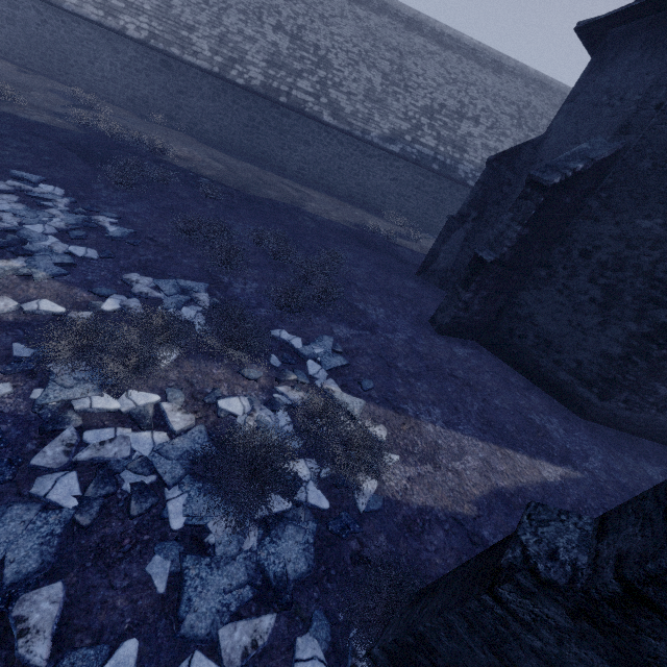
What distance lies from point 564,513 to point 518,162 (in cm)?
1014

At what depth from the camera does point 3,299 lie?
15.4 feet

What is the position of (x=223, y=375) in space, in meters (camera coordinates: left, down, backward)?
(1.69, 0.65, -5.13)

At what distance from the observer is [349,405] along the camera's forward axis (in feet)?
17.9

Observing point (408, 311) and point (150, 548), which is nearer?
point (150, 548)

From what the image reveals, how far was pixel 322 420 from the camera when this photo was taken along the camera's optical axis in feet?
16.0

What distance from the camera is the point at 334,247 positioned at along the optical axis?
1123cm

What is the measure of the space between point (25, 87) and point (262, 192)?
1013 centimetres

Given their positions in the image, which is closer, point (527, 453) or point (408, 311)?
point (527, 453)

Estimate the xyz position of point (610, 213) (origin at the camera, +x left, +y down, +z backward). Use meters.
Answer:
(-5.75, -2.50, -6.93)

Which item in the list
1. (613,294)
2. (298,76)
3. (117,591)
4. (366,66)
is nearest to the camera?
(117,591)

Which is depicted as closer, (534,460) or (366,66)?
(534,460)

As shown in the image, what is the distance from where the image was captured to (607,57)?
302 inches

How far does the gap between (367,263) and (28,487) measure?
9.75 m

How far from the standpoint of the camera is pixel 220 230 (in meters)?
8.52

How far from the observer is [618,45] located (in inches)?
293

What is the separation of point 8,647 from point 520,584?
11.7ft

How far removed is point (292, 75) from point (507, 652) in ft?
65.9

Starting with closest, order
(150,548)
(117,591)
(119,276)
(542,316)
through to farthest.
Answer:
(117,591) → (150,548) → (119,276) → (542,316)

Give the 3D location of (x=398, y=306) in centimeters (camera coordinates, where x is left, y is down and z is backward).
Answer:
(-182, -74, -934)

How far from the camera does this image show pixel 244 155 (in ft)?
55.9

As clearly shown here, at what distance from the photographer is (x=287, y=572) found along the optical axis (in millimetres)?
3314

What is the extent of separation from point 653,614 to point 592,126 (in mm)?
9307
